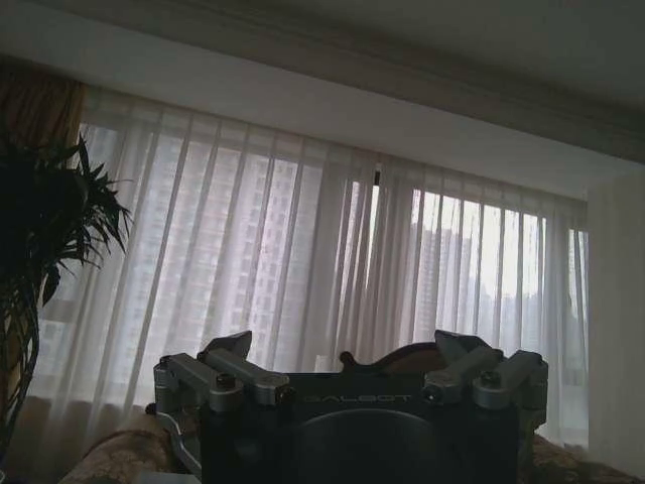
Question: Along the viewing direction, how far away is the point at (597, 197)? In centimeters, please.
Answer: 259.0 cm

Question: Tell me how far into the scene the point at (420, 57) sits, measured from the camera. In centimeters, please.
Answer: 198.4 cm

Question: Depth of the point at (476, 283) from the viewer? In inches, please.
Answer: 115.3 in

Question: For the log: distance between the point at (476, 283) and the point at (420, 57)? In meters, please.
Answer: 1.671 m

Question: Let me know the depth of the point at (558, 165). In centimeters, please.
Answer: 246.0 cm

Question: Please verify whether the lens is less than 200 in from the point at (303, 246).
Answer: yes

